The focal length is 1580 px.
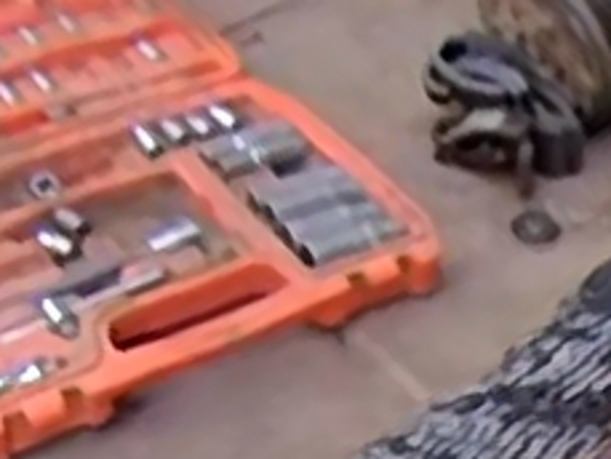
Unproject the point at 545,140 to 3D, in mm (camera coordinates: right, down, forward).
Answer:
(121, -45, 792)

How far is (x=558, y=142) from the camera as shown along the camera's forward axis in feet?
2.614

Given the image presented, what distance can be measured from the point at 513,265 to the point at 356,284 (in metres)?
0.083

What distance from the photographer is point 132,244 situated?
750 millimetres

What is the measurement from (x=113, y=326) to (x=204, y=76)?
21.5 centimetres

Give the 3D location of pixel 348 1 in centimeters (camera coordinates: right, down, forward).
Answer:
(2.7, -14.5, 100.3)

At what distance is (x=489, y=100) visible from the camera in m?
0.797

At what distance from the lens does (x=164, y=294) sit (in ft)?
2.354

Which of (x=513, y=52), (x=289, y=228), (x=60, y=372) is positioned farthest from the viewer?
(x=513, y=52)

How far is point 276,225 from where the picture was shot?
2.478ft

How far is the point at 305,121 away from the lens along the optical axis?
82.3 centimetres

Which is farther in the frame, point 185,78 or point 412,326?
point 185,78

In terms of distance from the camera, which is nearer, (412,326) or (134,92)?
(412,326)

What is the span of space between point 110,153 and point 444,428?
64.1cm

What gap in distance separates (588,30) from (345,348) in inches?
8.75

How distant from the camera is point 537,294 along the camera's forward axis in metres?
0.730

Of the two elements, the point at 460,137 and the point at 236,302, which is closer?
the point at 236,302

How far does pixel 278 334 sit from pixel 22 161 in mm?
188

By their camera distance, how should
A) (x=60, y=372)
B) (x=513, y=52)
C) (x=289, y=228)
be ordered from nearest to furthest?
(x=60, y=372)
(x=289, y=228)
(x=513, y=52)

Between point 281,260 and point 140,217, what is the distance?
0.088m

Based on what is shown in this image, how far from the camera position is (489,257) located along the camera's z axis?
0.750 metres

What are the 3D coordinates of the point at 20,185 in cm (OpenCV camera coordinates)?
(-14.2, -2.2, 78.8)

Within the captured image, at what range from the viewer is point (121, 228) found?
0.763m
